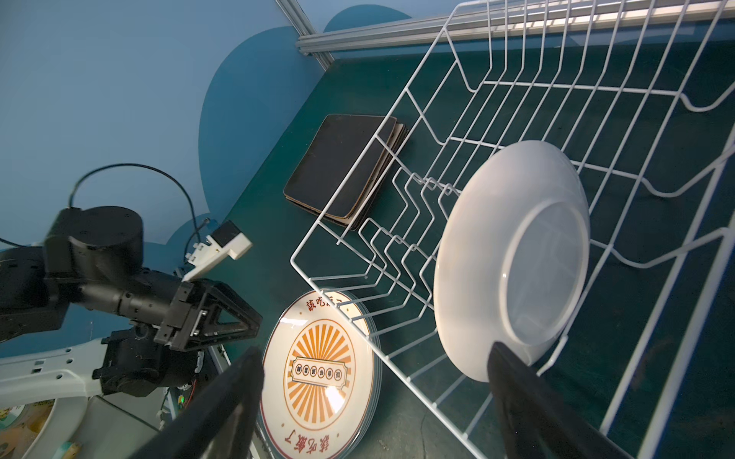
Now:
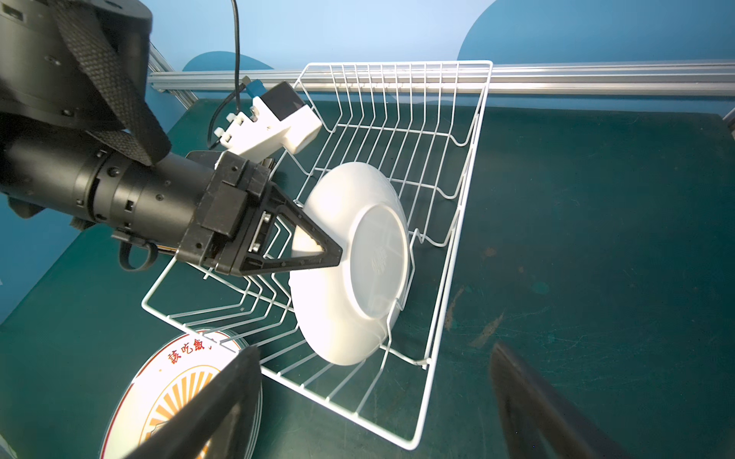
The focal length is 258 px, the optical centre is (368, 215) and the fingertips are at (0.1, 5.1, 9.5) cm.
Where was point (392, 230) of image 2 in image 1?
[562, 233]
